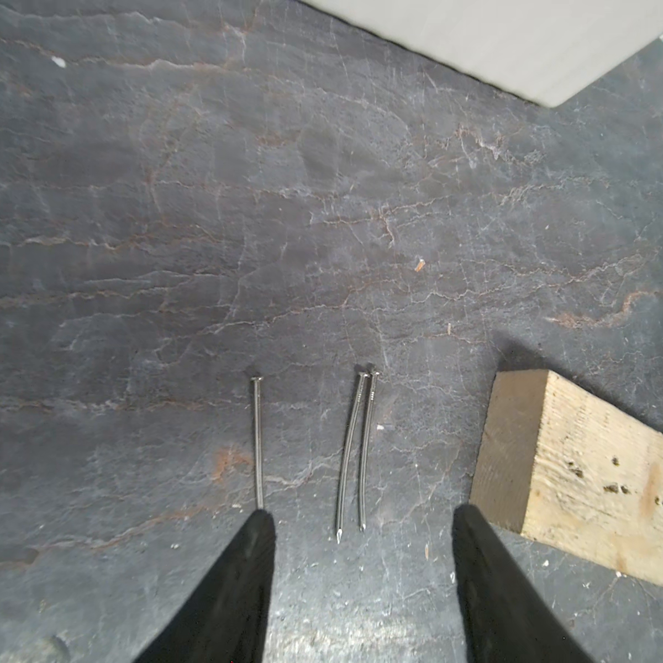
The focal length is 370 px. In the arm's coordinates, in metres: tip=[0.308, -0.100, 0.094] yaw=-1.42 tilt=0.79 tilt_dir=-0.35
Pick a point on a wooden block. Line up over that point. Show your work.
Wooden block: pixel (587, 482)
Going straight down, the gripper lands at: (282, 475)
Gap right in the image: about 0.152 m
Gap up in the image: about -0.010 m
Image right, in the arm's axes = (cos(yaw), sin(yaw)) = (cos(-1.42), sin(-1.42)) = (0.150, -0.989)
Image up, in the arm's axes = (-sin(yaw), cos(yaw)) = (0.989, 0.150)
Move = gap right * image right + gap up * image up = 0.152 * (0.150, -0.989) + (-0.010) * (0.989, 0.150) = (0.013, -0.152) m
Target = tip + move = (0.308, -0.100) + (0.013, -0.152) = (0.321, -0.252) m
Distance to move = sqrt(0.013^2 + (-0.152)^2) = 0.153 m
Lined up before moving (within 0.02 m)? 0.153 >= 0.02, so no
